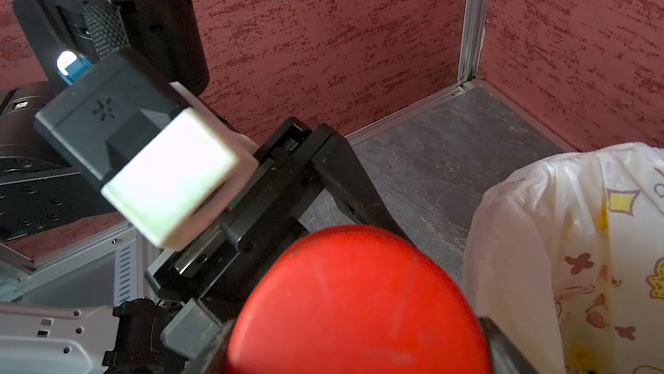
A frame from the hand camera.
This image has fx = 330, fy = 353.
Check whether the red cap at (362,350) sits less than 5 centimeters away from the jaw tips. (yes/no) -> Yes.
